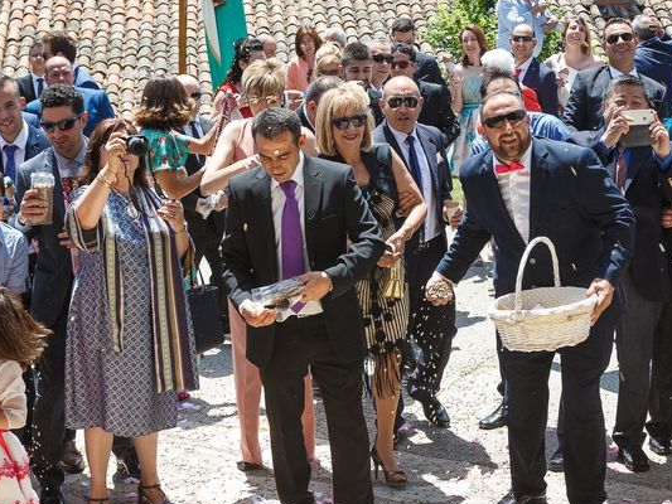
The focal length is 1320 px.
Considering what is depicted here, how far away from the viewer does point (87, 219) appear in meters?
6.33

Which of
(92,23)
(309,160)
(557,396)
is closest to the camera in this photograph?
(309,160)

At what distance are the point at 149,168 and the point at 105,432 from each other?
1685 millimetres

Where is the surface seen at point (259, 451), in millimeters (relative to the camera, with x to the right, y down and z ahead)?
(-438, 1137, 7510)

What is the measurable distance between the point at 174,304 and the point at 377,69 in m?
4.30

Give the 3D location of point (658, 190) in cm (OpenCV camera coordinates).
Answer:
(172, -33, 702)

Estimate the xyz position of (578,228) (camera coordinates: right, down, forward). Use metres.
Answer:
(1.14, -0.11, 6.17)

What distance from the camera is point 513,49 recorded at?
36.3ft

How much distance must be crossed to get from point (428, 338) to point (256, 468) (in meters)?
1.32

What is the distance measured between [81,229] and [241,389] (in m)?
1.63

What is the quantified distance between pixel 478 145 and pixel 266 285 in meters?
2.13

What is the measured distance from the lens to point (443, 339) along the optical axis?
799 centimetres

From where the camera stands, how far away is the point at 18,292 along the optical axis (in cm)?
690

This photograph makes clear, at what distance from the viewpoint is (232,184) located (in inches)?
245

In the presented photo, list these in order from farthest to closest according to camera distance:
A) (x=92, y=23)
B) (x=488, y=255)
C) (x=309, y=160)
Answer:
(x=92, y=23) > (x=488, y=255) > (x=309, y=160)

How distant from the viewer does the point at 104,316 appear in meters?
6.52

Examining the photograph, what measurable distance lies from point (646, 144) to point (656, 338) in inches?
49.4

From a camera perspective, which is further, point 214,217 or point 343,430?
point 214,217

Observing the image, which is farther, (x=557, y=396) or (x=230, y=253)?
(x=557, y=396)

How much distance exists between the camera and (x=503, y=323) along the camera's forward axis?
5.77 m

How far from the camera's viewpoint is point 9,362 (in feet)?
18.6

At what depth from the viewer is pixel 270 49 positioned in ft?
36.0

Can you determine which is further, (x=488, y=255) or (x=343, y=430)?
(x=488, y=255)
